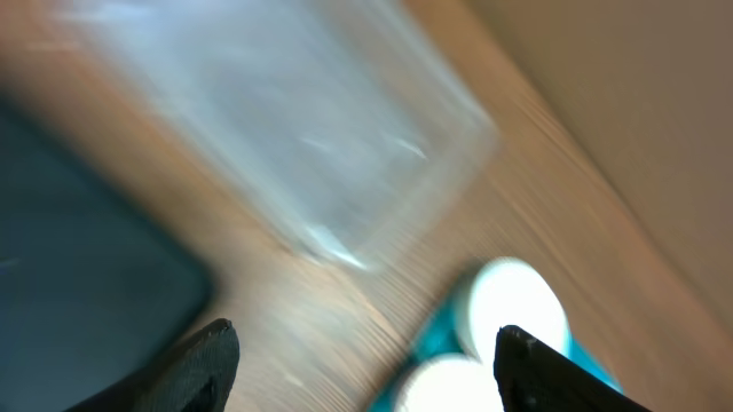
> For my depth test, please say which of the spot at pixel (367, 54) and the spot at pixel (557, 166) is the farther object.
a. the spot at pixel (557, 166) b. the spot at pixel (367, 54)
a
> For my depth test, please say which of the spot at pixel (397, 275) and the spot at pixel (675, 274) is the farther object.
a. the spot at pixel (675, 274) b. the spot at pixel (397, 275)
a
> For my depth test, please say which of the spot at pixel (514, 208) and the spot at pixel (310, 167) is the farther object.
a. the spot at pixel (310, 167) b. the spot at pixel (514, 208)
b
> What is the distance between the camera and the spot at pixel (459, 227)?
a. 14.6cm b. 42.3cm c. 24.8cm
b
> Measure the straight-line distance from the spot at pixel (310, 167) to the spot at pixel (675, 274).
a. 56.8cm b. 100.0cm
a
